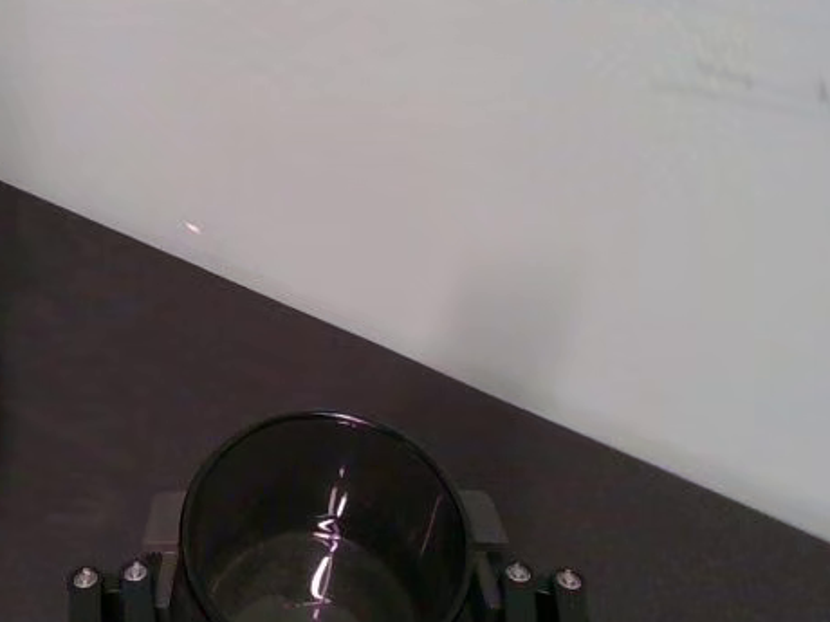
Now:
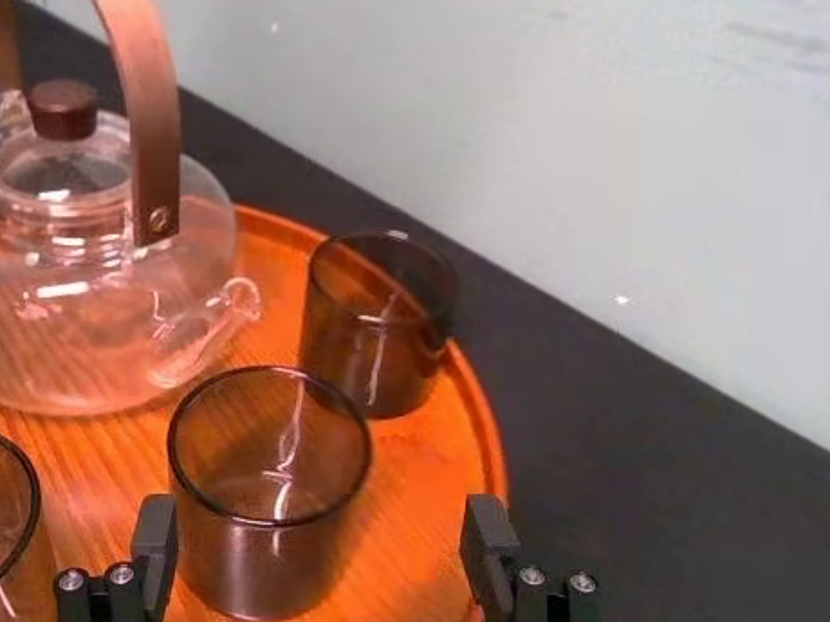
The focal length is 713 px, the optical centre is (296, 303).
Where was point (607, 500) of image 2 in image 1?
[125, 458]
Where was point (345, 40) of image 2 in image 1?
out of view
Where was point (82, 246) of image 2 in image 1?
out of view
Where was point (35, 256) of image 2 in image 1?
out of view
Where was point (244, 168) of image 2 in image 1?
out of view
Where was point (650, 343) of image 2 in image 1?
[229, 270]
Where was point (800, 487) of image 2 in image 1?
[343, 395]
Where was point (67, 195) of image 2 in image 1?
out of view
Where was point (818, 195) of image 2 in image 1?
[307, 89]
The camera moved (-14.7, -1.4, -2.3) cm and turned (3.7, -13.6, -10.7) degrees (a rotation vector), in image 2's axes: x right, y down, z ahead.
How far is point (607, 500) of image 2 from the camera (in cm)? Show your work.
Same point in image 1: (125, 458)
Lens distortion: small
With the camera's turn undone = (125, 458) rotated by (-3.7, 13.6, 10.7) degrees = (266, 483)
Parallax in x = 266 − 607 = -341 px
Pixels from centre = 266 − 296 = -30 px
Depth = (focal length × move right − pixels from centre × move ahead) ÷ parallax = (713 × (-14.7) − (-30) × (-2.3)) ÷ (-341) = (-10481.1 − 69) ÷ (-341) = -10550.1 ÷ (-341) = 30.9 cm
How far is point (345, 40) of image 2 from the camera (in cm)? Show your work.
Same point in image 1: out of view, so can't triangulate
Estimated depth ≈ 48.1 cm
